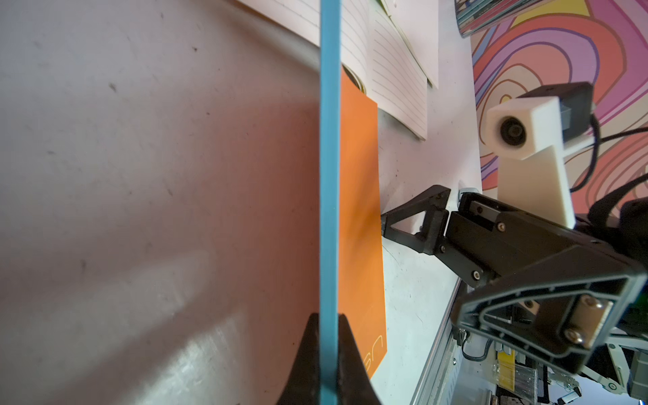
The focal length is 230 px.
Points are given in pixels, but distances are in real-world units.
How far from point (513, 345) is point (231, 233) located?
160mm

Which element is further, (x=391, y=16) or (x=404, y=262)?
(x=404, y=262)

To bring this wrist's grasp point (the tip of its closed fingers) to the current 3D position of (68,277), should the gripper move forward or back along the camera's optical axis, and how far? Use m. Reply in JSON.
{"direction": "back", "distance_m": 0.024}

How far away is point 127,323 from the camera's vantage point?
82mm

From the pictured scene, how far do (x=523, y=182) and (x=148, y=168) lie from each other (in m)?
0.22

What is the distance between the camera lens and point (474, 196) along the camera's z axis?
0.21m

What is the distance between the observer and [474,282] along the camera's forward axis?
18.9cm

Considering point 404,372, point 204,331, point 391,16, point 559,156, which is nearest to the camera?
point 204,331

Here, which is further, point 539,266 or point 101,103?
point 539,266

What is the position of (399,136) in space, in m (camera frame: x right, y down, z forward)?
(0.078, -0.062, 0.239)

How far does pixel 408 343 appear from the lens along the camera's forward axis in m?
0.26

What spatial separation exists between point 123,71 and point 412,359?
33.5 centimetres

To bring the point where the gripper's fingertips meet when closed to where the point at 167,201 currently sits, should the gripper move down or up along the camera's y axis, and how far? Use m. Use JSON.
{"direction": "up", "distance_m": 0.050}

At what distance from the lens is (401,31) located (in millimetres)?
227

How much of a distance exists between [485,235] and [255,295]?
0.18m

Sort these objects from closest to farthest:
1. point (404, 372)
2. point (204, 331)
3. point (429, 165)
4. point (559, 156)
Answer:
point (204, 331), point (559, 156), point (404, 372), point (429, 165)

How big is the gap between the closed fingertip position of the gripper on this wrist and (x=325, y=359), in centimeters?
2.7

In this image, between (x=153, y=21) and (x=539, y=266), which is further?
(x=539, y=266)

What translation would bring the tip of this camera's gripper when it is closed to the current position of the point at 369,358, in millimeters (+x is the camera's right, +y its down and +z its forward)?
(33, 64, 78)

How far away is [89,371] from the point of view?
75 millimetres

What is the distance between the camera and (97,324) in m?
0.08

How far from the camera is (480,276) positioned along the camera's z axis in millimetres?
183

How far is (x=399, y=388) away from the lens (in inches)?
9.50

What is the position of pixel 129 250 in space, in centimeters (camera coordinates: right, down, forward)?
(-7.1, 1.7, 8.2)

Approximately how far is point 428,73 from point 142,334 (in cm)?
35.3

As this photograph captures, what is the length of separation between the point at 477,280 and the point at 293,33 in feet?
0.71

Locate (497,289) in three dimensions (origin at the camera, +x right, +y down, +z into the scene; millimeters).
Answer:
(88, 43, 116)
